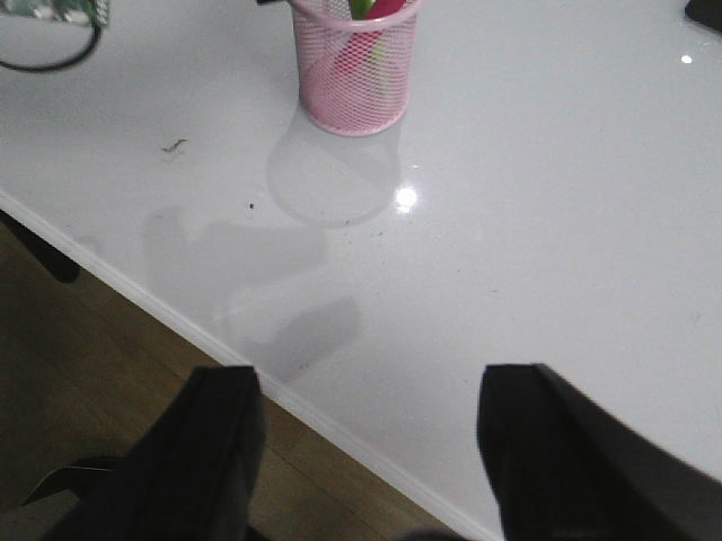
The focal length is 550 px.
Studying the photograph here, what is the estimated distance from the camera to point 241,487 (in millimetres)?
94

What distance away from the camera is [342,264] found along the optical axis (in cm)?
35.2

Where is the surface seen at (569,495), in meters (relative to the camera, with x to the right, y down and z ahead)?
(0.030, 0.034, 0.080)

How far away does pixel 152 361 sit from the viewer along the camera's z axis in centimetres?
111.2

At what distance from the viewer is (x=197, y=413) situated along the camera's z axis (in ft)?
0.305

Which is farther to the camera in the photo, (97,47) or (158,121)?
(97,47)

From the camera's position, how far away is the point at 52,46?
0.432m

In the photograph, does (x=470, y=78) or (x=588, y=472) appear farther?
(x=470, y=78)

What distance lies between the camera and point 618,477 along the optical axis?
7.5cm

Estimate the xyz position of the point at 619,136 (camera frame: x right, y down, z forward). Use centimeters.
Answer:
(18.9, -8.7, 40.2)

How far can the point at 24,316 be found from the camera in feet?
3.779

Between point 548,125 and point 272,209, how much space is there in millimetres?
209

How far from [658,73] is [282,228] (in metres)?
0.313

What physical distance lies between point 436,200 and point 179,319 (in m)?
0.182

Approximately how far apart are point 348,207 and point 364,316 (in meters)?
0.078

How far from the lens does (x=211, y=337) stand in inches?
12.93

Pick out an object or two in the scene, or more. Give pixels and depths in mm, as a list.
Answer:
- holder (351,79): 351 mm

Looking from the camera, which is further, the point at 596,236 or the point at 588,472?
the point at 596,236
